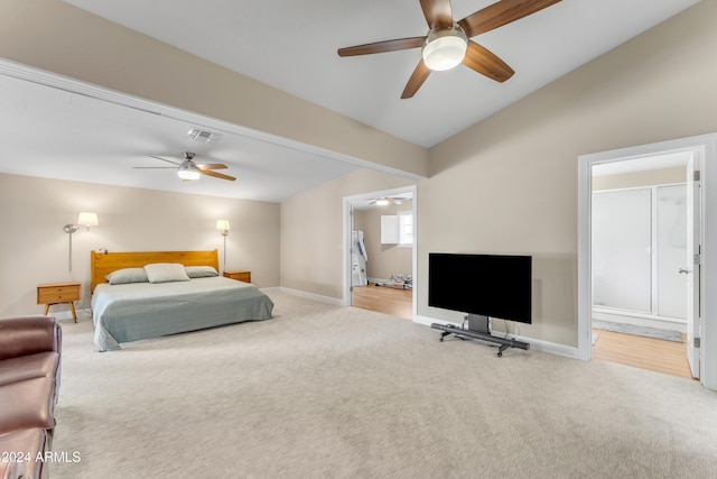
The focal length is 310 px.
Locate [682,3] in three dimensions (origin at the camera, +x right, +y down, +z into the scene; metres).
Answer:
(2.78, -2.02, 2.67)

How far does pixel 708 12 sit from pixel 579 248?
221 cm

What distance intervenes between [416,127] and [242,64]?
2153 mm

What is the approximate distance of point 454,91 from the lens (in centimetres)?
324

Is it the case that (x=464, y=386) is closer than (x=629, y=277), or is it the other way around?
(x=464, y=386)

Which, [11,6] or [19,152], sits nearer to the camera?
[11,6]

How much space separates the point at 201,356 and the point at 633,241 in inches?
241

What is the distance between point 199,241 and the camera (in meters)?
6.57

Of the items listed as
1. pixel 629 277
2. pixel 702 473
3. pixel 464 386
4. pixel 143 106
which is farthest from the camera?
pixel 629 277

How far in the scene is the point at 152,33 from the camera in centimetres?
212

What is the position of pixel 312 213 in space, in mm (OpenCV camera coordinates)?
(-1019, -565, 6820)

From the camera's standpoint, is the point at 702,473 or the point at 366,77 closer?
the point at 702,473

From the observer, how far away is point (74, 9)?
1892mm

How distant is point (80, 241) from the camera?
5164mm

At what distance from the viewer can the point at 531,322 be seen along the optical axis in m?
3.32

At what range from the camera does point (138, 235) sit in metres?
5.75

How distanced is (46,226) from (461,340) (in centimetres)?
638

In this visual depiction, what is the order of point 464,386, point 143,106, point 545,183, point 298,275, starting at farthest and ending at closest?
1. point 298,275
2. point 545,183
3. point 464,386
4. point 143,106

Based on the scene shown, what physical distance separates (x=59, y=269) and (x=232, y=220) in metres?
2.97

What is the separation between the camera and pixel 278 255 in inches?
306

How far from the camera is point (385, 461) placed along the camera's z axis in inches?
68.9

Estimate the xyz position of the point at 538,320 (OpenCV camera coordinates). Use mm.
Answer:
(2037, 914, 3525)

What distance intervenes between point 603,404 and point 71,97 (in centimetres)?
512
